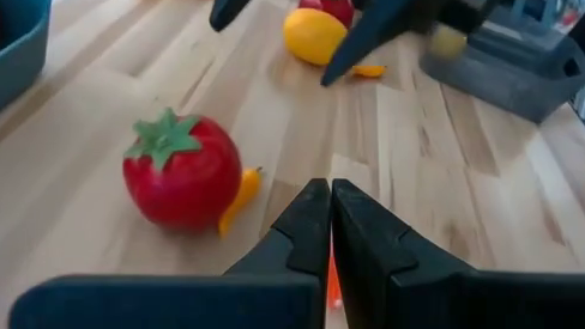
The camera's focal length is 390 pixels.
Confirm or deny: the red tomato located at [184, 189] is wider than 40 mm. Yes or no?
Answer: Yes
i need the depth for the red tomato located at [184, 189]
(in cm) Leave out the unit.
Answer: 20
